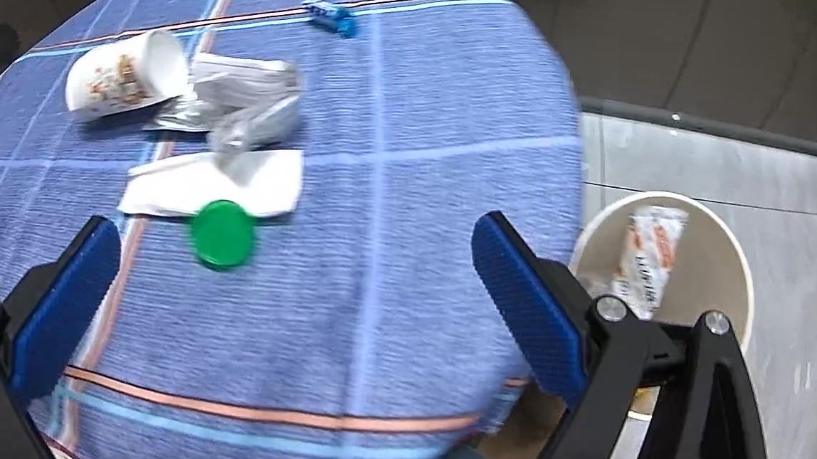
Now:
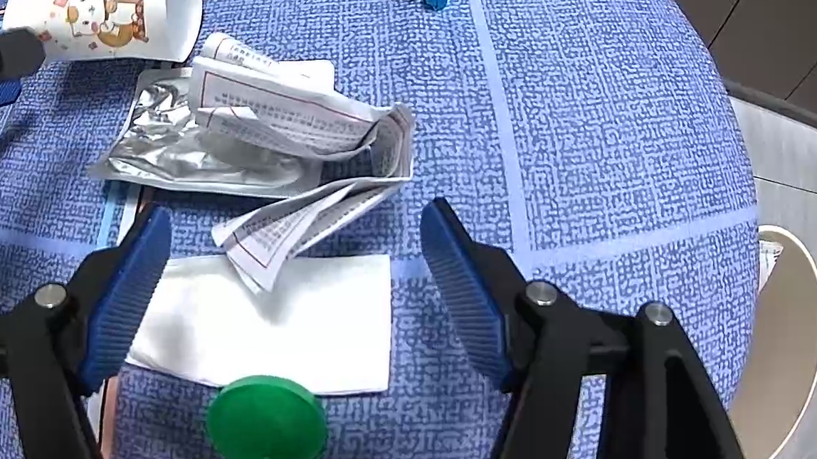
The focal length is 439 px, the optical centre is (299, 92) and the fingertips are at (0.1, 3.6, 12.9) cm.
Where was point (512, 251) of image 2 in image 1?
[371, 152]
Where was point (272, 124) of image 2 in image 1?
[239, 79]
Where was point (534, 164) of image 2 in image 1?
[393, 111]
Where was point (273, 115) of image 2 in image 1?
[239, 76]
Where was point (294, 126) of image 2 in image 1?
[249, 79]
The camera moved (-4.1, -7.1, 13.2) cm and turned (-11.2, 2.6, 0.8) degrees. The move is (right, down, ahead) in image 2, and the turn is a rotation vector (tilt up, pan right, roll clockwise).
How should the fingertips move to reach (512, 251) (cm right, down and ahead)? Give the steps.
In image 1: (371, 152)
Lens distortion: too large to triangulate
Estimated depth ≈ 13.2 cm
Right of the camera ≈ 7.4 cm
Down from the camera ≈ 5.5 cm
From the fingertips = (right, down, depth) − fingertips = (7.4, 5.5, 13.2) − (0.1, 3.6, 12.9) = (7.3, 1.9, 0.3) cm
Between the fingers? no
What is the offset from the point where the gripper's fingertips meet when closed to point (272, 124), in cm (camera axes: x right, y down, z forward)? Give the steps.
In image 1: (239, 79)
Lens distortion: small
Without the rotation = (239, 79) rotated by (11.2, -2.6, -0.8) degrees = (216, -8)
Shift in y = -8 − 124 = -132 px
Pixels from centre = -8 − 92 = -100 px
Depth = (focal length × move down − pixels from centre × move ahead) ÷ shift = (439 × (-7.1) − (-100) × 13.2) ÷ (-132) = (-3116.9 − (-1320)) ÷ (-132) = -1796.9 ÷ (-132) = 13.6 cm
Right of the camera = (x − centre x) × depth ÷ focal length = (272 − 299) × 13.6 ÷ 439 = -0.8 cm
Down from the camera = (y − centre y) × depth ÷ focal length = (124 − 92) × 13.6 ÷ 439 = 1.0 cm
From the fingertips = (right, down, depth) − fingertips = (-0.8, 1.0, 13.6) − (0.1, 3.6, 12.9) = (-0.9, -2.6, 0.7) cm
Between the fingers? no
